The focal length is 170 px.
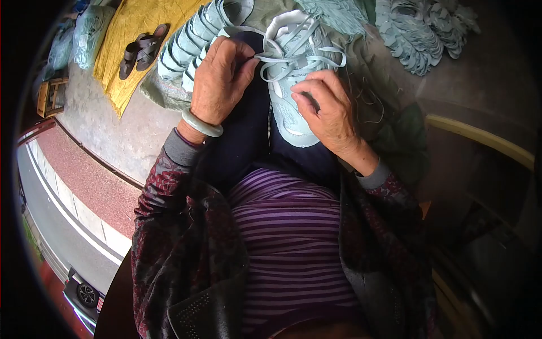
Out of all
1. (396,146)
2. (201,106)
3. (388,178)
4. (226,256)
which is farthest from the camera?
(396,146)

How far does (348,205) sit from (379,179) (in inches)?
2.75

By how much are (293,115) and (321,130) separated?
64 millimetres

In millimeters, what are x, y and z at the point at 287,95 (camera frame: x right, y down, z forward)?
(6, -120, 273)

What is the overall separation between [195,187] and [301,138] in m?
0.23

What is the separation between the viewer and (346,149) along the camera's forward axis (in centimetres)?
25.7

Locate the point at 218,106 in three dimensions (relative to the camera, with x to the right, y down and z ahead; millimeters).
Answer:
(-85, -80, 206)

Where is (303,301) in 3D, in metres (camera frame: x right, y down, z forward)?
(0.021, 0.138, 0.139)

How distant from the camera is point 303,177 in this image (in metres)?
0.34

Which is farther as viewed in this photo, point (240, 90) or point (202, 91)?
point (240, 90)

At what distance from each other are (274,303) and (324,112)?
23.6 centimetres

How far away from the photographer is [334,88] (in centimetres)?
21.7

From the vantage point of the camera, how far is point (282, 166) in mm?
342

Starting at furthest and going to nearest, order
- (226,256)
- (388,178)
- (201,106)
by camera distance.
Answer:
1. (388,178)
2. (201,106)
3. (226,256)

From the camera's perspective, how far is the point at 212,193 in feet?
0.95

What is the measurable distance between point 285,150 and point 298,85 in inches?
5.92

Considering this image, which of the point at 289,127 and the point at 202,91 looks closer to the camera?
the point at 202,91

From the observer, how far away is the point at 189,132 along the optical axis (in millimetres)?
216

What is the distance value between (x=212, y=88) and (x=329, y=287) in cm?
26.9

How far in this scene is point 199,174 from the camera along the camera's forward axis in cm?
31.6

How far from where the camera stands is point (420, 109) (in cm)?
81.7

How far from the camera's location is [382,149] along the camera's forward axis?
0.78m
